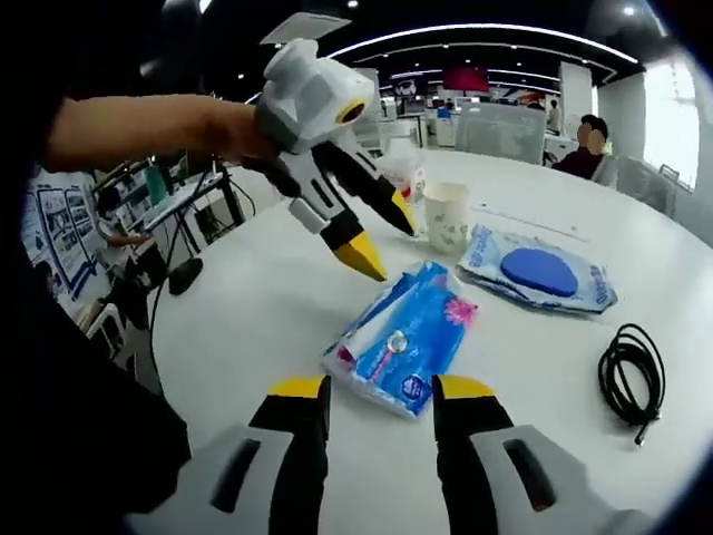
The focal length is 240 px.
Query: Is it the spot at column 319, row 202 or the spot at column 227, row 322 that's closer to the camera?
Result: spot at column 319, row 202
Query: Is the spot at column 293, row 162 nearer than 8 cm to the camera or not? Answer yes or no.
Result: No.
Query: How far do you reckon the spot at column 407, row 163 is from the spot at column 319, row 202, in cm?
Result: 18.9
Query: How far does the camera sit from the spot at column 537, row 127, in cm?
Result: 73.0
